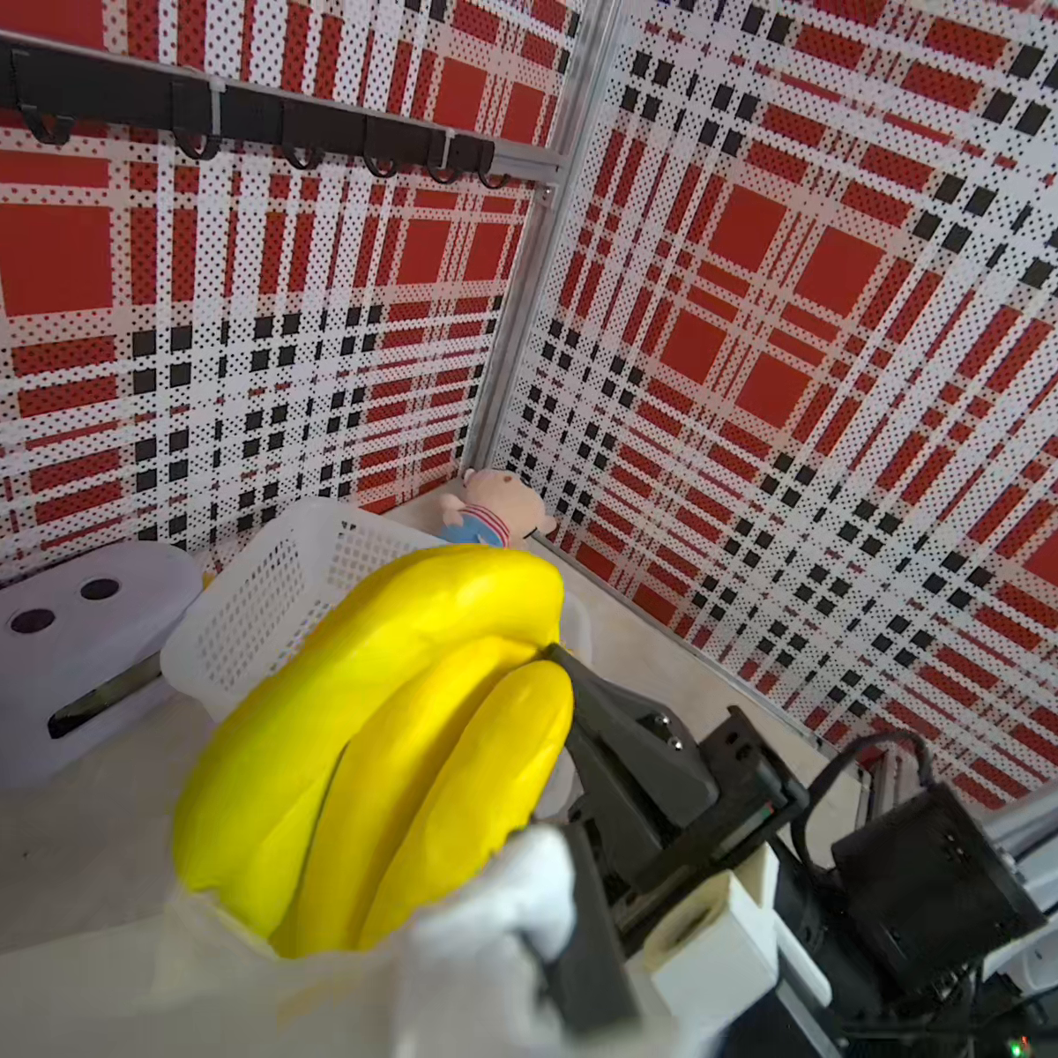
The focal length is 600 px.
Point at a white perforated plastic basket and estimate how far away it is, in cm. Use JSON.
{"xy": [322, 545], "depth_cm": 67.5}
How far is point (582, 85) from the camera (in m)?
0.719
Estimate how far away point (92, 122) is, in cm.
37.4
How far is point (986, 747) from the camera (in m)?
0.749
